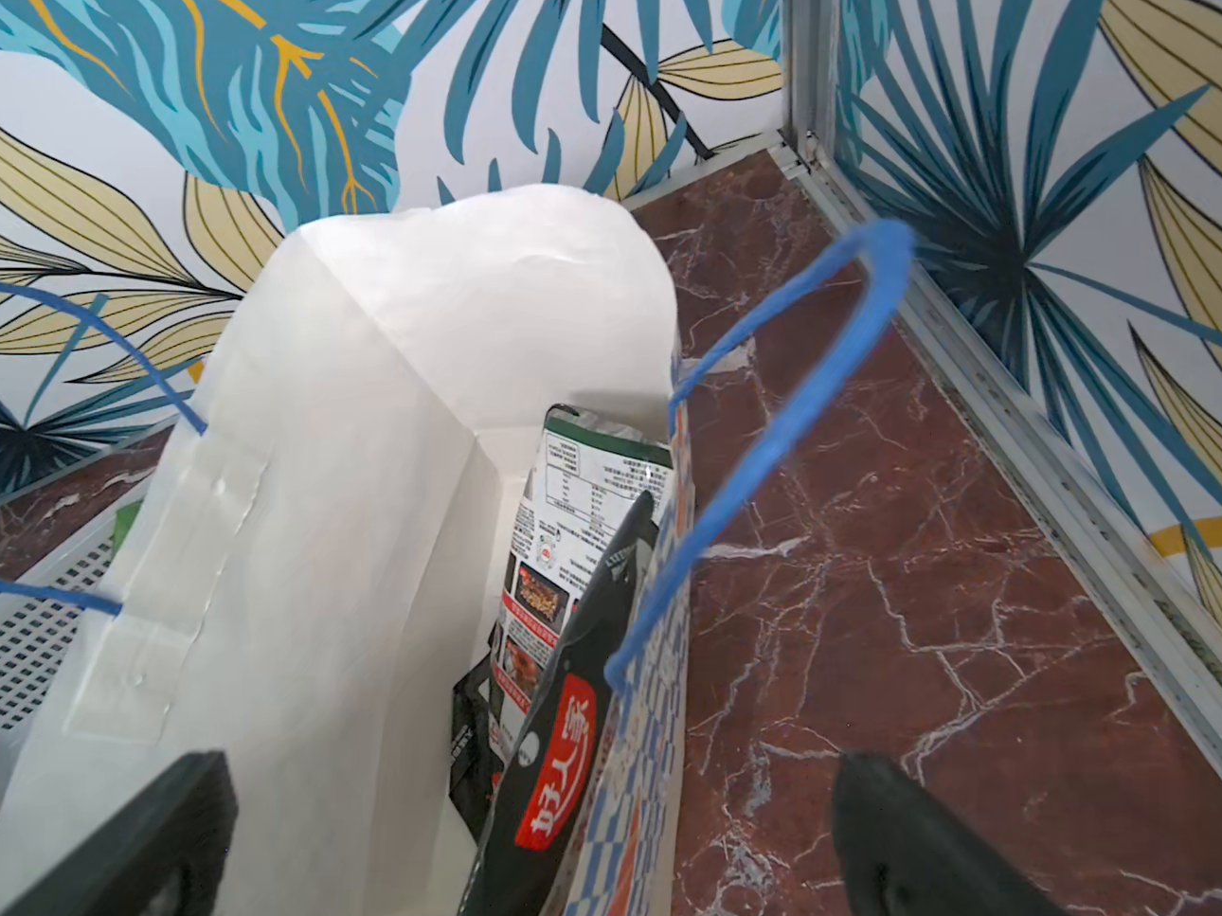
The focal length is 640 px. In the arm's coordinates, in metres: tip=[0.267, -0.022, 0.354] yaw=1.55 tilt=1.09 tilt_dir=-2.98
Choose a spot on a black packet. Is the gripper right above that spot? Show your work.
Black packet: at (546, 783)
Going straight down, the gripper lands at: (730, 862)
Offset right in the picture ≈ -0.032 m
Offset up in the picture ≈ 0.012 m
Picture right, in the arm's axes = (cos(yaw), sin(yaw)) = (cos(1.55), sin(1.55)) = (0.021, 1.000)
Picture up, in the arm's axes = (-sin(yaw), cos(yaw)) = (-1.000, 0.021)
Move = offset right × picture right + offset up × picture up = -0.032 × (0.021, 1.000) + 0.012 × (-1.000, 0.021) = (-0.013, -0.032) m
Target = tip + move = (0.267, -0.022) + (-0.013, -0.032) = (0.254, -0.054) m
Distance to move = √((-0.013)² + (-0.032)²) = 0.035 m
Lined up (within 0.02 m)? 0.035 ≥ 0.02, so no
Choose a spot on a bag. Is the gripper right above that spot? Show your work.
Bag: at (306, 570)
Going straight down, the gripper lands at: (730, 862)
Offset right in the picture ≈ -0.185 m
Offset up in the picture ≈ 0.117 m
Picture right, in the arm's axes = (cos(yaw), sin(yaw)) = (cos(1.55), sin(1.55)) = (0.021, 1.000)
Picture up, in the arm's axes = (-sin(yaw), cos(yaw)) = (-1.000, 0.021)
Move = offset right × picture right + offset up × picture up = -0.185 × (0.021, 1.000) + 0.117 × (-1.000, 0.021) = (-0.121, -0.183) m
Target = tip + move = (0.267, -0.022) + (-0.121, -0.183) = (0.146, -0.205) m
Distance to move = √((-0.121)² + (-0.183)²) = 0.219 m
Lined up (within 0.02 m)? 0.219 ≥ 0.02, so no
